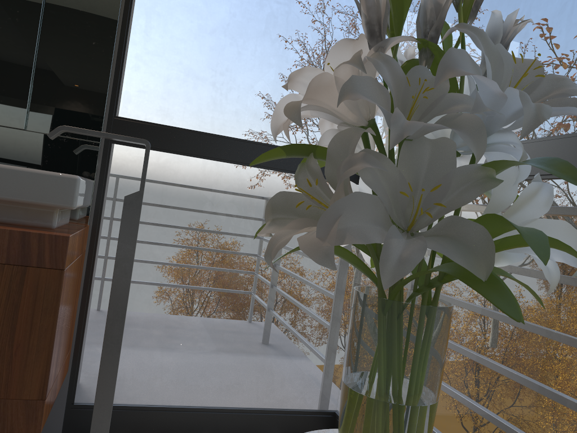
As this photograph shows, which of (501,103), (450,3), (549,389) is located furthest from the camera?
(549,389)

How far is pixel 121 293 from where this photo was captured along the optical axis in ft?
4.67

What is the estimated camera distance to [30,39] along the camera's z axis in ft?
5.16

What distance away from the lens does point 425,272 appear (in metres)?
0.61

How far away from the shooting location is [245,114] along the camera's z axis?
4.38 metres

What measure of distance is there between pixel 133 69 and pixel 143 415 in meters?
3.00

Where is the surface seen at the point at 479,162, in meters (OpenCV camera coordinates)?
(0.34, -0.09, 0.90)

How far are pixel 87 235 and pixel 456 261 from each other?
1372mm

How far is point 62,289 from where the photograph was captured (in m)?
1.21

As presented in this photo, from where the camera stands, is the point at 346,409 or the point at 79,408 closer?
the point at 346,409

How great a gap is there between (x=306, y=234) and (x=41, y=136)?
1.31 m

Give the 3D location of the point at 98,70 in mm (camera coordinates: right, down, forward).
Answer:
(-625, -464, 1648)

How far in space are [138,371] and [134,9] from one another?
4.13m

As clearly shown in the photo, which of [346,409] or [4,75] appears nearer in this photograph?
[346,409]

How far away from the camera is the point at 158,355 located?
21.9 ft

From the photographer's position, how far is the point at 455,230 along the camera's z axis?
58 centimetres

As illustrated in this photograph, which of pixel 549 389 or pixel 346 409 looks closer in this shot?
pixel 346 409

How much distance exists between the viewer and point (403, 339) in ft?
2.12

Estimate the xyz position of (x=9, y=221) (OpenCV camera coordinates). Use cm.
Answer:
(-71, 2, 127)

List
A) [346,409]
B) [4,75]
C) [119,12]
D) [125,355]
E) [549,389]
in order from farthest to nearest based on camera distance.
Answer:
1. [125,355]
2. [549,389]
3. [119,12]
4. [4,75]
5. [346,409]

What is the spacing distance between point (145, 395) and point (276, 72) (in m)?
3.92

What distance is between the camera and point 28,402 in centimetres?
119

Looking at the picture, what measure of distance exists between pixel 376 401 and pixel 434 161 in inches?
12.6
